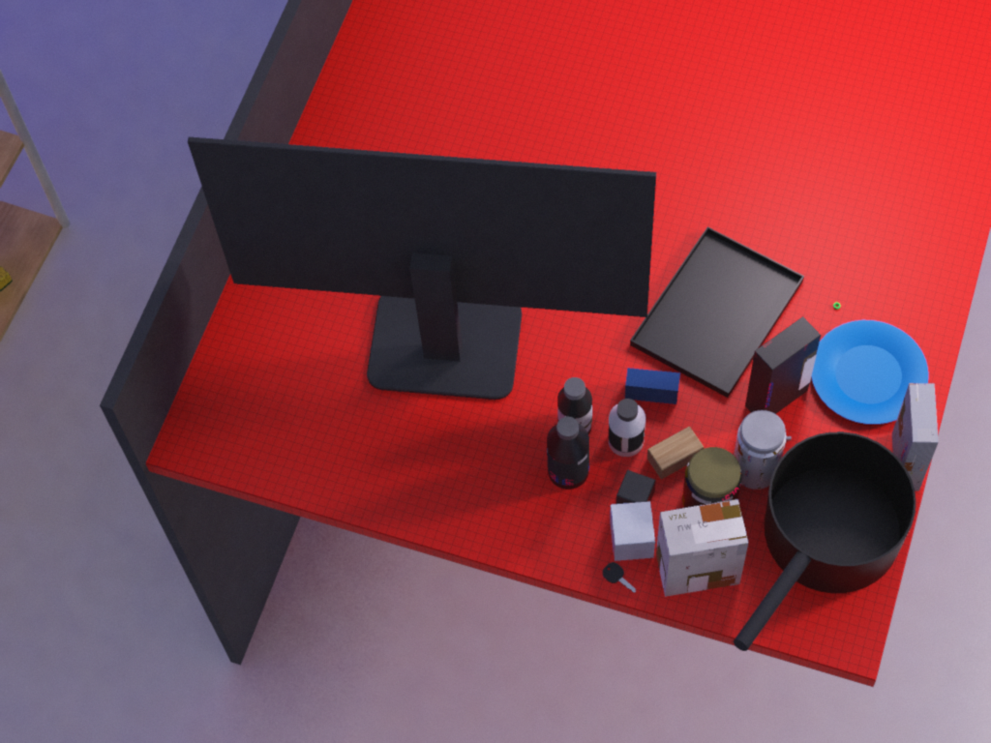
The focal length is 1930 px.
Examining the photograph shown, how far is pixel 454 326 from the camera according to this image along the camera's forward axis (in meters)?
2.777

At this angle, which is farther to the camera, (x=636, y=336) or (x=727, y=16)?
(x=727, y=16)

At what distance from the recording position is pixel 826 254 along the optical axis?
2.944 metres

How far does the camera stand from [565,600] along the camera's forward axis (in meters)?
3.674

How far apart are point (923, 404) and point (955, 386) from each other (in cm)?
125.0

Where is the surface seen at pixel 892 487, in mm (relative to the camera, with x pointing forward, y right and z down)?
(2721, 561, 163)

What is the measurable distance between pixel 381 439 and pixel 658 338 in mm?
442

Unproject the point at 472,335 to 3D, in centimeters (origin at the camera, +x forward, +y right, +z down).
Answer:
(289.4, -3.4, -5.5)

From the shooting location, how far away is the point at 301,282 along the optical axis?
2.765 metres

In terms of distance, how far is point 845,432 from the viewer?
2.683 m

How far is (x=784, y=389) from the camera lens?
9.063ft

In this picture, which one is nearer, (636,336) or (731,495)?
(731,495)

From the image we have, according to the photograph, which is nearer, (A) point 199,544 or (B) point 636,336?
(B) point 636,336

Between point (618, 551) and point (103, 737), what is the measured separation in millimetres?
1336

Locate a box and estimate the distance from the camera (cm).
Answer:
[632, 531], 268.6 cm

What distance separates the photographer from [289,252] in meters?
2.693

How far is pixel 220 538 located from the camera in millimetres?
3293

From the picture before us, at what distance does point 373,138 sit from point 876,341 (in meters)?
0.854
